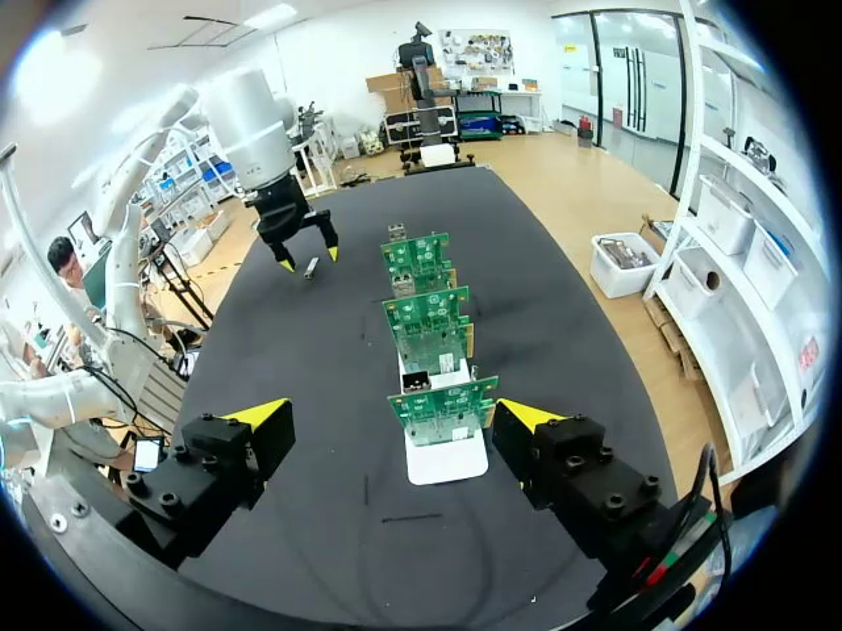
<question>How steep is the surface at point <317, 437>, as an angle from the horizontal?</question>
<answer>0 degrees</answer>
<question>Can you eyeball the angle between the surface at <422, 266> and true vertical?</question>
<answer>0 degrees</answer>
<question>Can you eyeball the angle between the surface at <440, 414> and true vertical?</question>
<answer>1 degree</answer>
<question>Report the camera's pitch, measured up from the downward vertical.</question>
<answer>41 degrees</answer>
